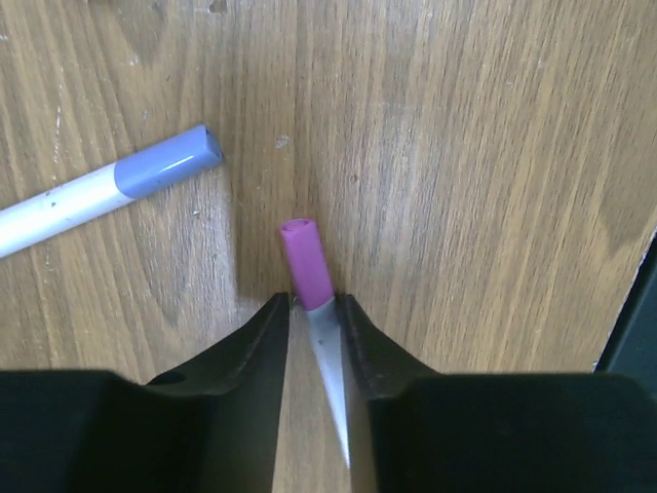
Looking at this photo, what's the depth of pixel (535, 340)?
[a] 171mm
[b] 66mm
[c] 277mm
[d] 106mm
a
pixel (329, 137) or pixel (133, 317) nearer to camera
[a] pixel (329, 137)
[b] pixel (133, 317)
a
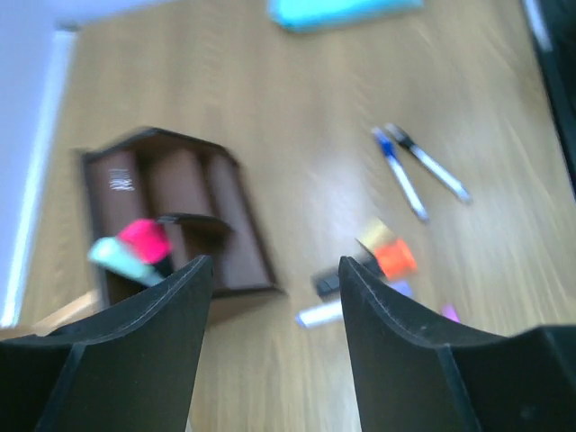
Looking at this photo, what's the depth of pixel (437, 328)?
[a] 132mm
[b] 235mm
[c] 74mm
c
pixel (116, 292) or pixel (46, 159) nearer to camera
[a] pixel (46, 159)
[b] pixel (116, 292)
b
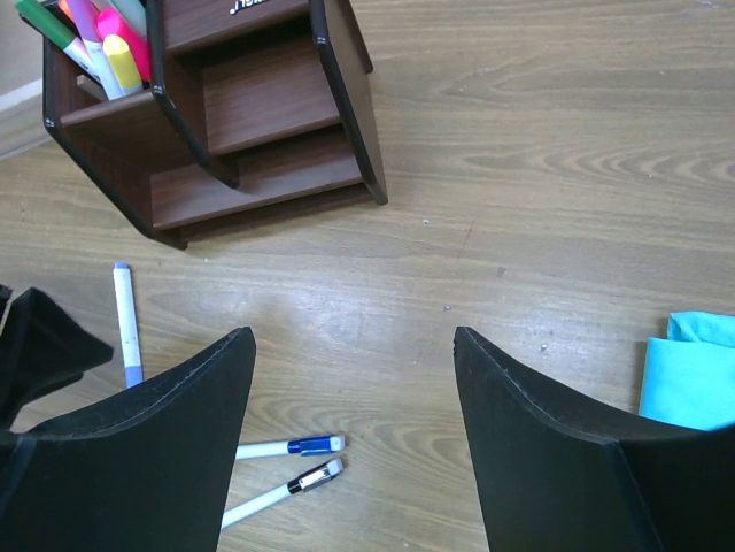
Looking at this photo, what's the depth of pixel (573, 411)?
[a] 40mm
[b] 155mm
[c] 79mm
c
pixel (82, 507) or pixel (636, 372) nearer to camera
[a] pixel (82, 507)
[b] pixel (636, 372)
a
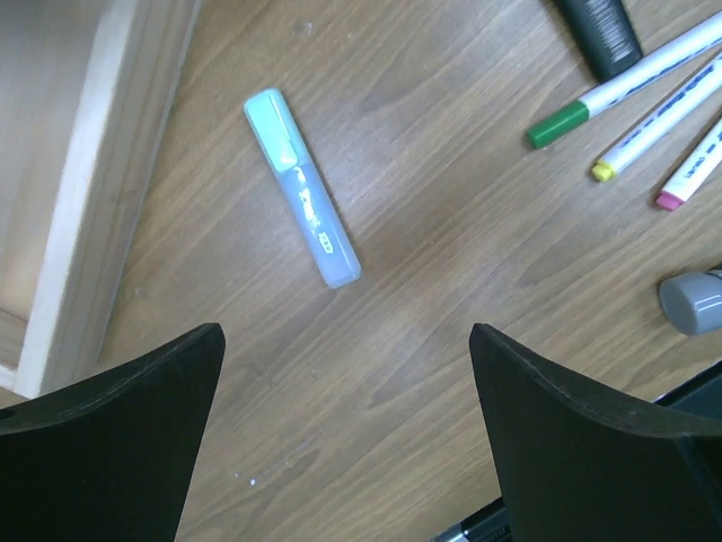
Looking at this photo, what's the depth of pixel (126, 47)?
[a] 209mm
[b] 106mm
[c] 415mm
a
